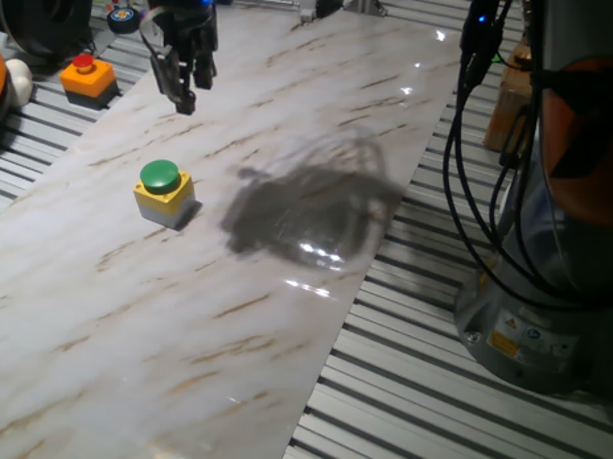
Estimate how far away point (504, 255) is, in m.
0.72
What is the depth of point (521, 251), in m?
0.69
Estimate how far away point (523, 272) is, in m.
0.69
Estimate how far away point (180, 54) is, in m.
0.76
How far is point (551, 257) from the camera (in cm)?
67.2
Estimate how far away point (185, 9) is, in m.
0.71
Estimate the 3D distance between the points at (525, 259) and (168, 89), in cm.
47.6
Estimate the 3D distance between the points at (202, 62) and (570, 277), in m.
0.54
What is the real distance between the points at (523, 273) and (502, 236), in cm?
5.4
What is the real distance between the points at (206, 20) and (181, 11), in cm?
3.9
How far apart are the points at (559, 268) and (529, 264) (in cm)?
3.2
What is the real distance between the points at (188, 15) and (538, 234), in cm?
47.7
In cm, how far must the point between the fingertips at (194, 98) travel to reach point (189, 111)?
4.0
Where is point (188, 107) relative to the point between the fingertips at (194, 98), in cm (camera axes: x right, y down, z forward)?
-0.4, 2.0, -3.8
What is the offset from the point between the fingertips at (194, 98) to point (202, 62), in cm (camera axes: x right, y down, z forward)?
1.2, -4.8, -0.5
